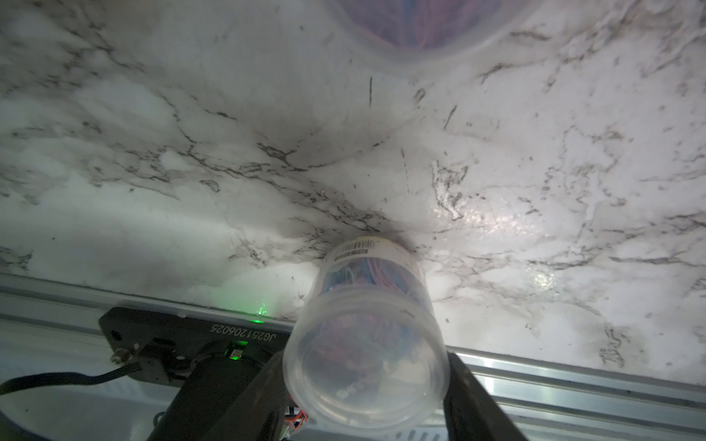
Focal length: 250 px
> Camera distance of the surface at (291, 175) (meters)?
0.120m
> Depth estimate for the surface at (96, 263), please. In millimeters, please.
155mm
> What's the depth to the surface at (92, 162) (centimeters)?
12.5cm
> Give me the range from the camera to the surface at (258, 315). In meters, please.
0.166m
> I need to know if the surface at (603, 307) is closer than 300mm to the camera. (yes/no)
yes
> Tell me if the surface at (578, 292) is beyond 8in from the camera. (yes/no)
no
